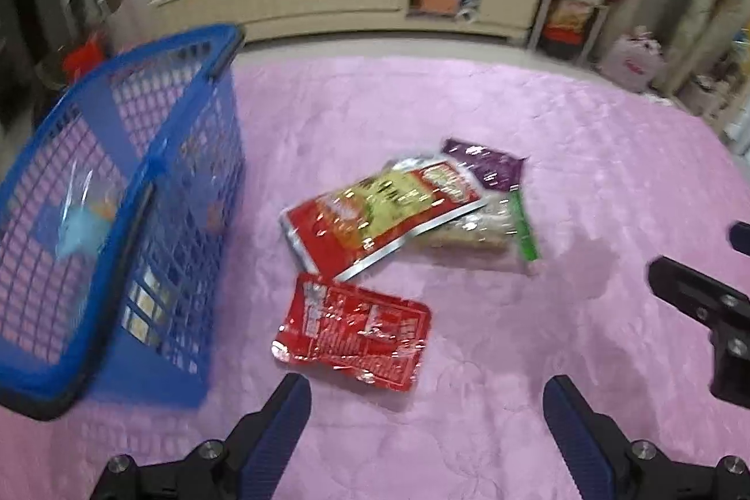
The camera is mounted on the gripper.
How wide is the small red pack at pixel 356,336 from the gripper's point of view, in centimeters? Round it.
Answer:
5 cm
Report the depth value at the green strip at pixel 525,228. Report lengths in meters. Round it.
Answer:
0.23 m
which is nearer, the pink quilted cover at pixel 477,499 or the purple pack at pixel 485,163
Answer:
the pink quilted cover
